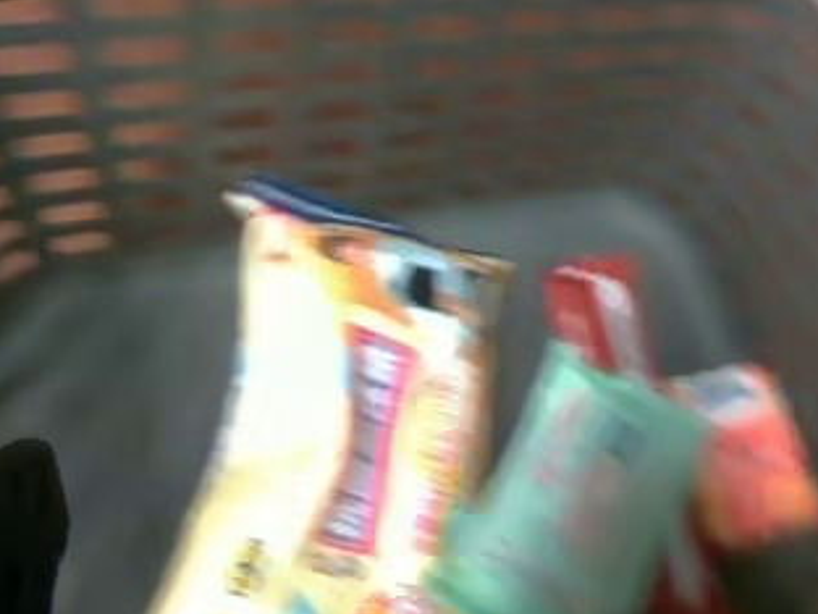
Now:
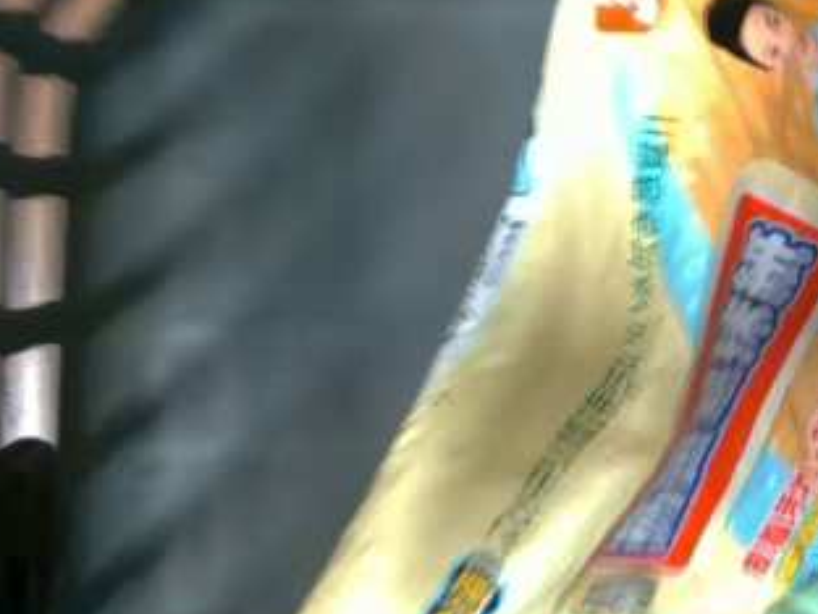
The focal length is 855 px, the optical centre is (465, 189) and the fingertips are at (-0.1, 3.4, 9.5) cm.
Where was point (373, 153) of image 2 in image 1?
[146, 372]
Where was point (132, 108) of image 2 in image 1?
out of view
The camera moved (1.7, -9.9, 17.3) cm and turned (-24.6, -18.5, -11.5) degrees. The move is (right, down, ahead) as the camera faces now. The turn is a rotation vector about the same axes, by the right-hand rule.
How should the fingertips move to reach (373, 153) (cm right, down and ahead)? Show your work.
In image 1: (146, 372)
Lens distortion: small
Without the rotation = (146, 372) rotated by (24.6, 18.5, 11.5) degrees = (444, -39)
Disparity in y = -39 - 153 = -192 px
Pixels from centre = -39 - 189 = -228 px
Depth = (focal length · move down - pixels from centre · move ahead) / disparity = (855 · (-9.9) - (-228) · 17.3) / (-192) = (-8464.5 - (-3944.4)) / (-192) = -4520.1 / (-192) = 23.5 cm
Right of the camera = (x - centre x) · depth / focal length = (373 - 465) · 23.5 / 855 = -2.5 cm
Down from the camera = (y - centre y) · depth / focal length = (153 - 189) · 23.5 / 855 = -1.0 cm
Offset = (right, down, depth) - fingertips = (-2.5, -1.0, 23.5) - (-0.1, 3.4, 9.5) = (-2.4, -4.4, 14.0) cm
Between the fingers? no
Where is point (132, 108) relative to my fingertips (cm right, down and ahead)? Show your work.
In image 1: out of view, so can't triangulate
Depth by eye ≈ 23.5 cm
Right of the camera = (x - centre x) · depth / focal length = (132 - 465) · 23.5 / 855 = -9.2 cm
Down from the camera = (y - centre y) · depth / focal length = (108 - 189) · 23.5 / 855 = -2.2 cm
Offset = (right, down, depth) - fingertips = (-9.2, -2.2, 23.5) - (-0.1, 3.4, 9.5) = (-9.1, -5.6, 14.0) cm
Between the fingers? no
